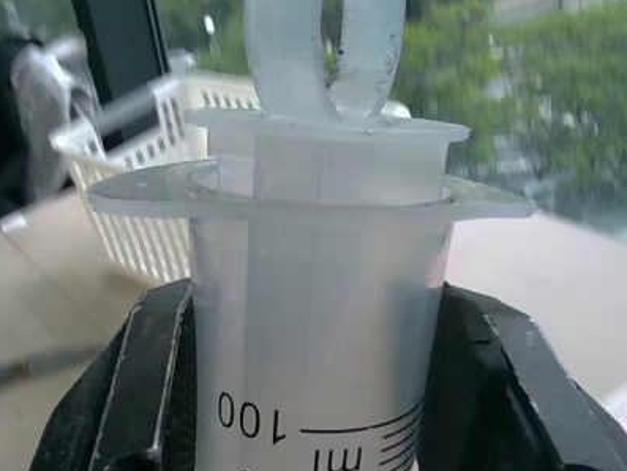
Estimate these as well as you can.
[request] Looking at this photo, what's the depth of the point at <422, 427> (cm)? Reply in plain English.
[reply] Looking through the camera, the point at <422, 427> is about 8.9 cm away.
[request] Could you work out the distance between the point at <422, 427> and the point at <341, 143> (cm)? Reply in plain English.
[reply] As the crow flies, the point at <422, 427> to the point at <341, 143> is 4.2 cm.
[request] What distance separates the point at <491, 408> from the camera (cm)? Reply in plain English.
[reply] The photo places the point at <491, 408> at a depth of 7.1 cm.
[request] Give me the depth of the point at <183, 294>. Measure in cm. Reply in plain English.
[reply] The distance from the camera to the point at <183, 294> is 8.5 cm.
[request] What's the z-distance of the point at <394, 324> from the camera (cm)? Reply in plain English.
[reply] The distance from the camera to the point at <394, 324> comes out to 7.8 cm.
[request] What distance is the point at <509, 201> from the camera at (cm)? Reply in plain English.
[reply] The range from the camera to the point at <509, 201> is 8.4 cm.
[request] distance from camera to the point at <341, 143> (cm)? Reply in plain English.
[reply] From the viewpoint of this photo, the point at <341, 143> is 7.3 cm away.
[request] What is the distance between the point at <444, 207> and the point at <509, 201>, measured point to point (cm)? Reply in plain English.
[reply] The point at <444, 207> and the point at <509, 201> are 1.1 cm apart.
